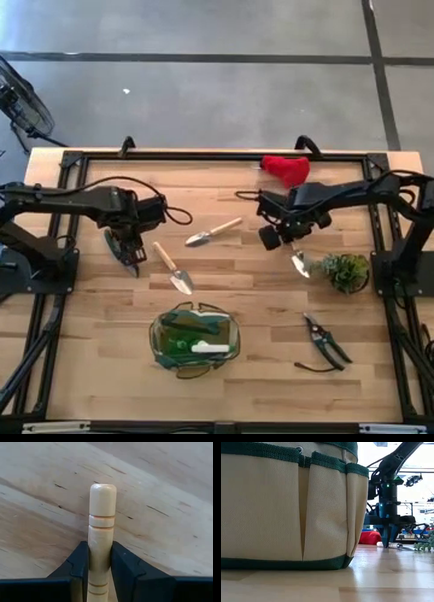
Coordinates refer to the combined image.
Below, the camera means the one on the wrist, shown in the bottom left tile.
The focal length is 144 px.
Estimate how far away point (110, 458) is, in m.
0.085
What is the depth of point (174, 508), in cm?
9.8
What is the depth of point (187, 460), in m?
0.090
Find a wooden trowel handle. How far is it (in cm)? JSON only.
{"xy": [100, 522], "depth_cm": 8.4}
